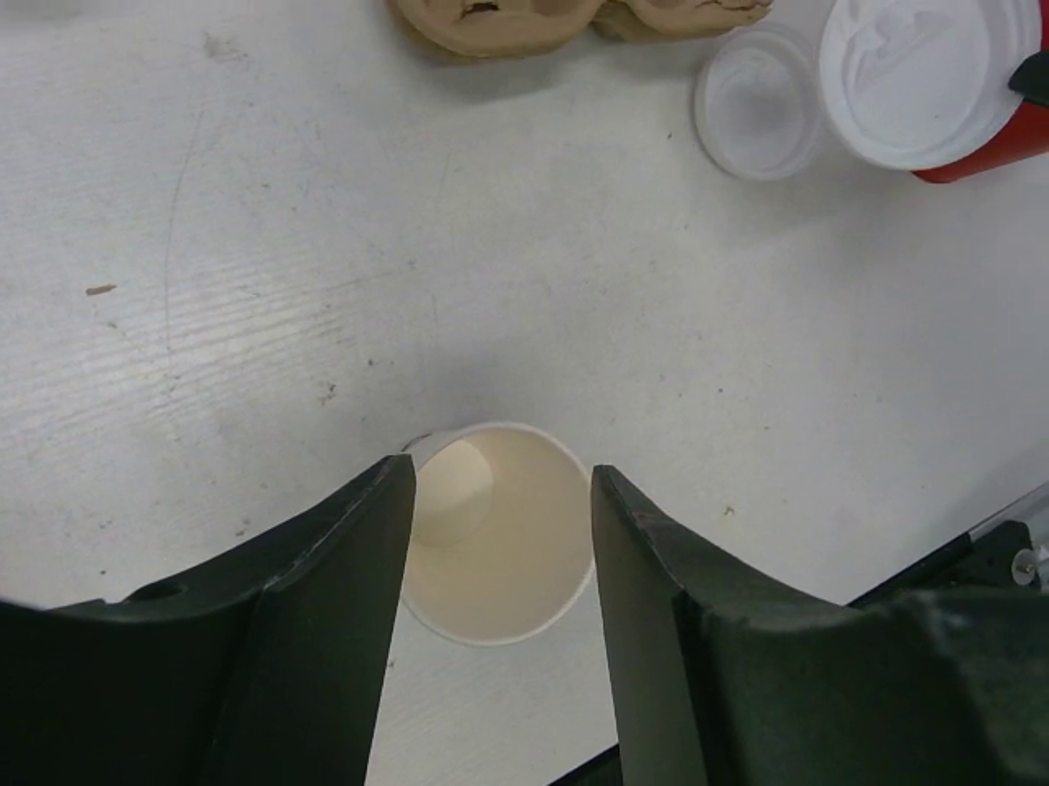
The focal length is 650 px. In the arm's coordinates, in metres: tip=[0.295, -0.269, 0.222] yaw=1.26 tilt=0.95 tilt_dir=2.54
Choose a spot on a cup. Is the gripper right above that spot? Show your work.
Cup: at (500, 549)
Going straight down, the gripper lands at: (373, 433)
Gap right in the image ≈ 0.056 m
Gap up in the image ≈ -0.056 m
Image right, in the arm's axes = (cos(yaw), sin(yaw)) = (cos(1.26), sin(1.26)) = (0.306, 0.952)
Image up, in the arm's axes = (-sin(yaw), cos(yaw)) = (-0.952, 0.306)
Move = gap right × image right + gap up × image up = 0.056 × (0.306, 0.952) + (-0.056) × (-0.952, 0.306) = (0.070, 0.036) m
Goal = tip + move = (0.295, -0.269) + (0.070, 0.036) = (0.365, -0.233) m
Length of the move = √(0.070² + 0.036²) = 0.079 m
Lined up (within 0.02 m)? 0.079 ≥ 0.02, so no
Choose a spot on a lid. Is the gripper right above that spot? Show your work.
Lid: at (915, 72)
Going straight down, the gripper lands at: (373, 433)
Gap right in the image ≈ 0.210 m
Gap up in the image ≈ 0.162 m
Image right, in the arm's axes = (cos(yaw), sin(yaw)) = (cos(1.26), sin(1.26)) = (0.306, 0.952)
Image up, in the arm's axes = (-sin(yaw), cos(yaw)) = (-0.952, 0.306)
Move = gap right × image right + gap up × image up = 0.210 × (0.306, 0.952) + 0.162 × (-0.952, 0.306) = (-0.090, 0.249) m
Goal = tip + move = (0.295, -0.269) + (-0.090, 0.249) = (0.205, -0.020) m
Length of the move = √((-0.090)² + 0.249²) = 0.265 m
Lined up (within 0.02 m)? 0.265 ≥ 0.02, so no
